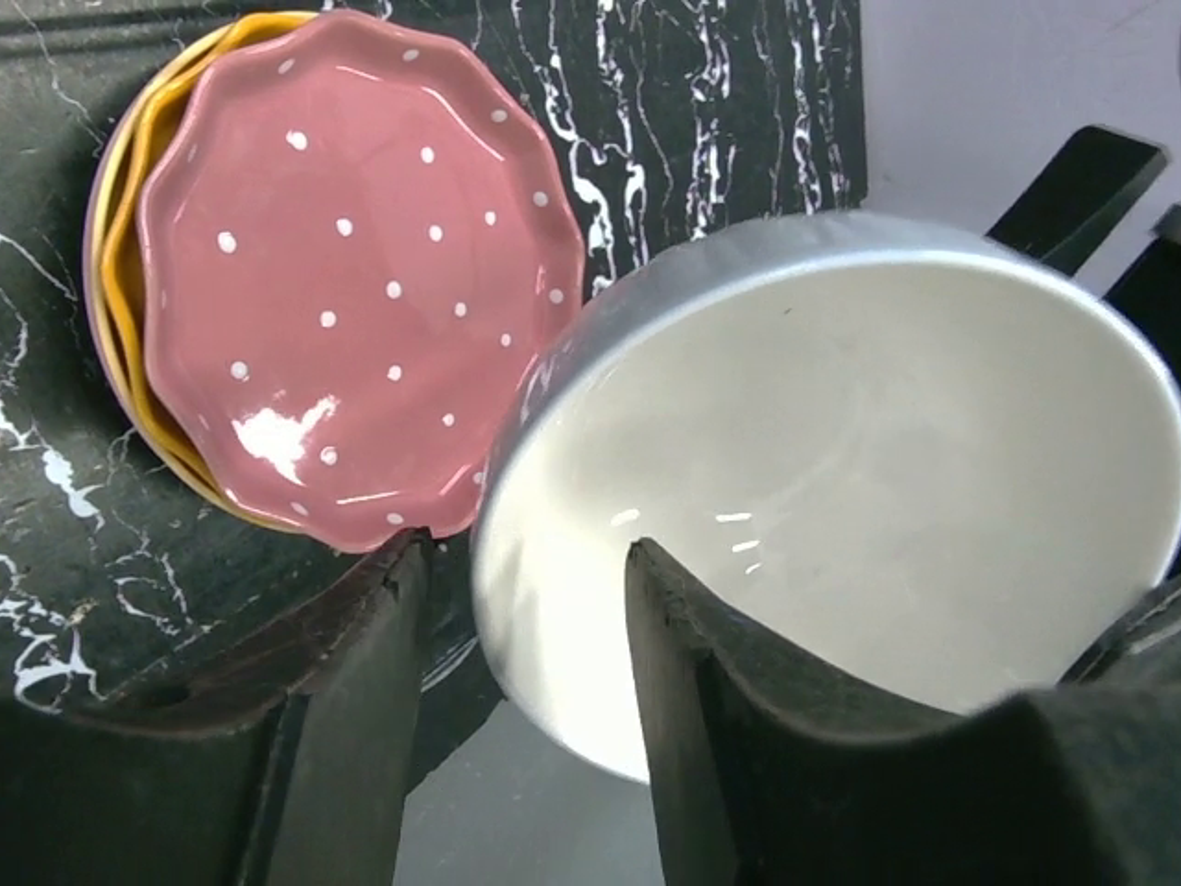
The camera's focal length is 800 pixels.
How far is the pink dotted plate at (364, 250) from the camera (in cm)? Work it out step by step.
Actual size ≈ 19.0 cm
Opposite edges: (234, 500), (461, 46)
Apparent size = √((461 − 234)² + (500 − 46)²) = 508 px
Depth = focal length × actual size / apparent size = 800 × 19.0 / 508 = 29.9 cm
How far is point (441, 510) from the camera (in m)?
0.34
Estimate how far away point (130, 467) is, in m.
0.30
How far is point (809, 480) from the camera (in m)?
0.17
